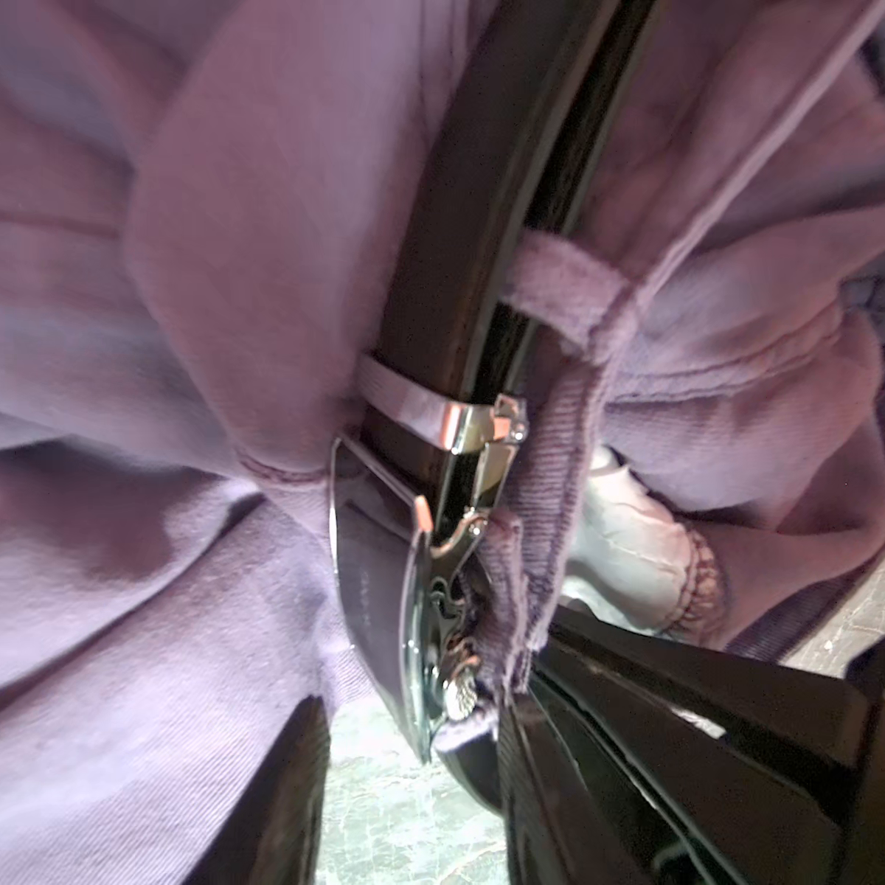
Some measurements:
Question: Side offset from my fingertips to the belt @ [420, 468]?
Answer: 0.1 cm to the right

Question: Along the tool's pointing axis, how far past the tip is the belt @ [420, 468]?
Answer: roughly 1.4 cm

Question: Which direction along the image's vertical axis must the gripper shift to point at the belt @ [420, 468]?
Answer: up

